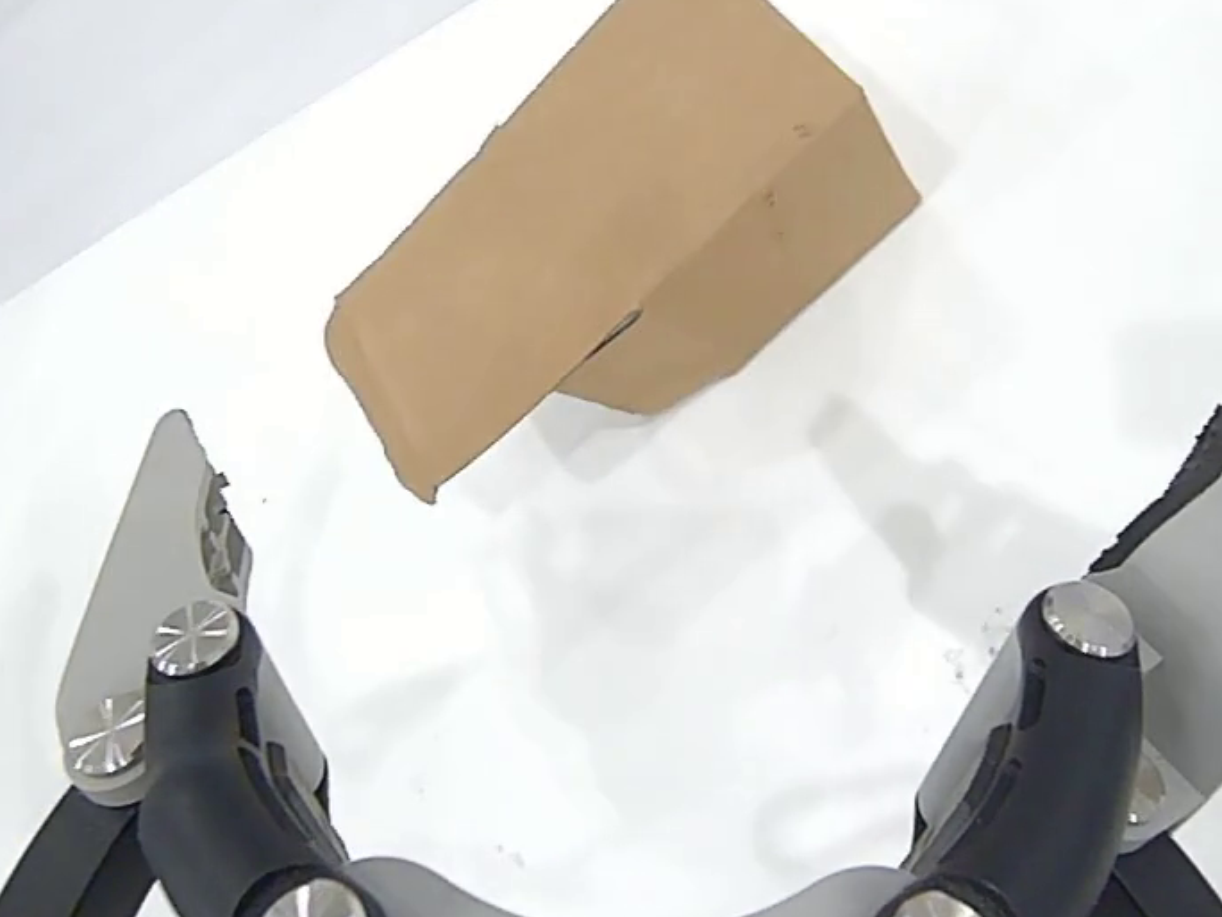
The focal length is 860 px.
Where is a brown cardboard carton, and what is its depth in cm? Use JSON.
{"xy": [692, 170], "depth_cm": 22.8}
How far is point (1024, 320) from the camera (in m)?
0.26
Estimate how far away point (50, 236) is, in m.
1.66
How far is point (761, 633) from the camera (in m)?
0.28
